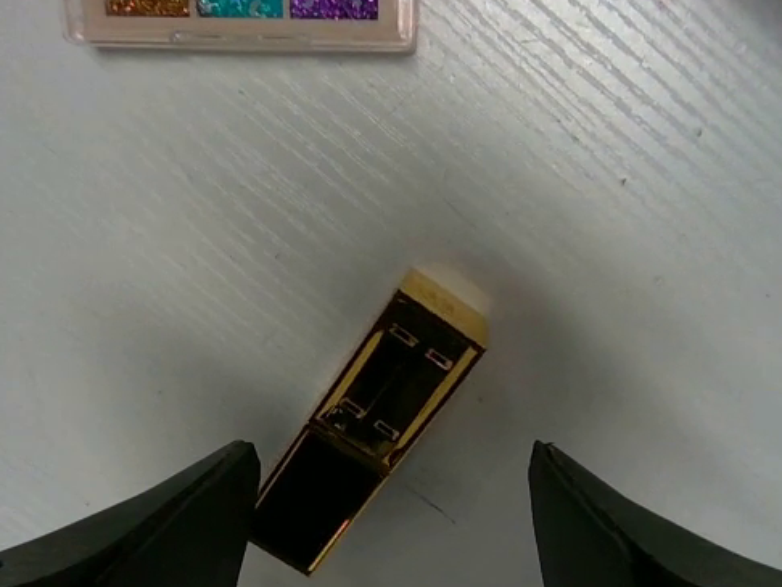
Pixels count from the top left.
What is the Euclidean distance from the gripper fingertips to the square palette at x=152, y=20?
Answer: 4.2 inches
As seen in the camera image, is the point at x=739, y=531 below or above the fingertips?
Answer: below
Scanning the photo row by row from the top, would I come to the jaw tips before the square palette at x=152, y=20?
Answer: no
